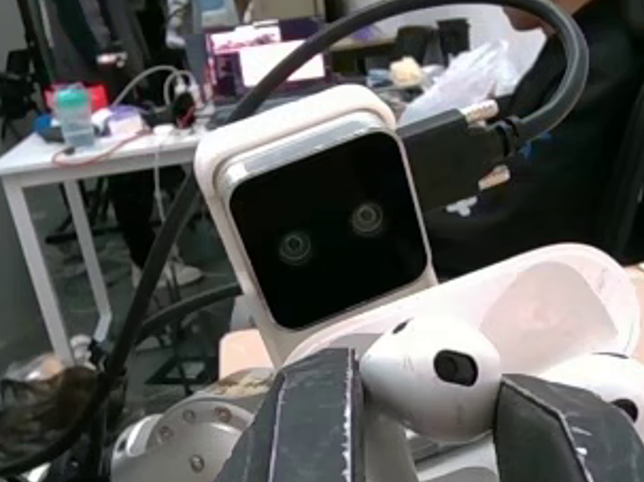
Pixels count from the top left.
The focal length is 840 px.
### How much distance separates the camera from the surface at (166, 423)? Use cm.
Roughly 27.9 centimeters.

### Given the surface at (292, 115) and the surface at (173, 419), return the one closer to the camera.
The surface at (292, 115) is the nearer one.

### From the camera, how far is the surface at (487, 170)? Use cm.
Depth: 20.2 centimeters.

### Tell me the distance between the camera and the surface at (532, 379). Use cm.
About 9.3 centimeters.

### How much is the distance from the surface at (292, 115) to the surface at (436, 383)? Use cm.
roughly 10.5 centimeters

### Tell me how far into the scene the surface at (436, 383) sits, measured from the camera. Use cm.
I'd estimate 9.5 centimeters.

